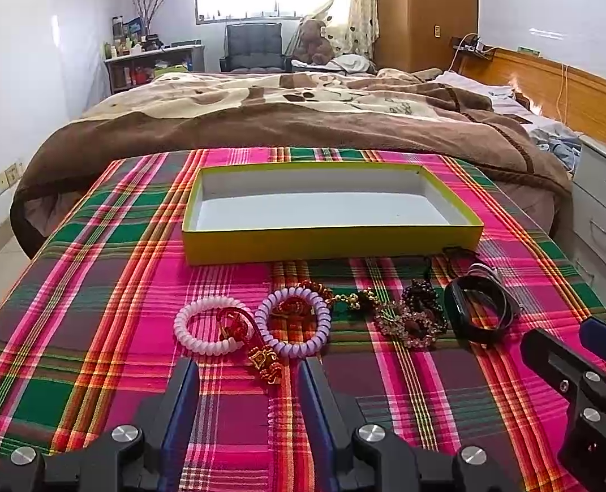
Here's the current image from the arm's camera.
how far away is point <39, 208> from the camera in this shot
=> I'd estimate 0.787 m.
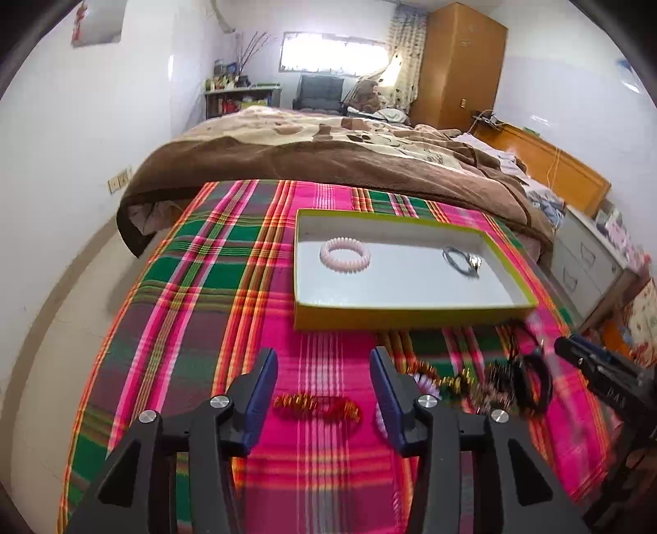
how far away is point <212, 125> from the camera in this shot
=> I'd estimate 0.808 m.
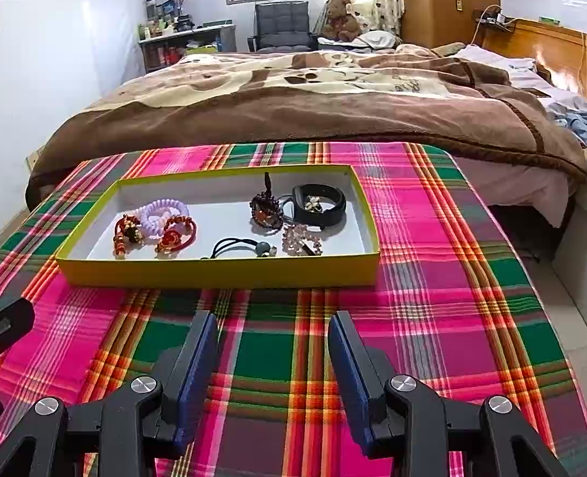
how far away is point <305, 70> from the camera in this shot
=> I'd estimate 1.111 m.
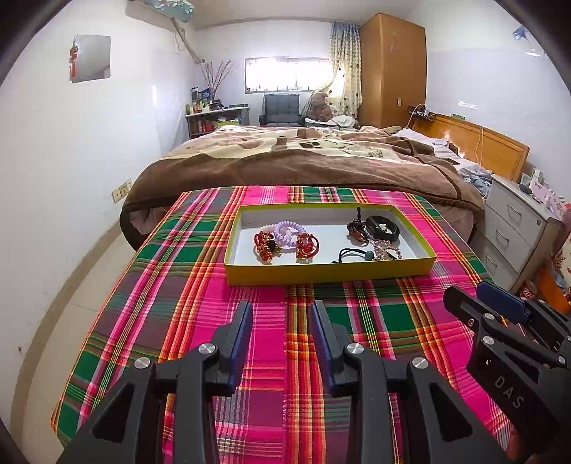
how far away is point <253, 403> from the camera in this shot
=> I'd estimate 0.150 m.
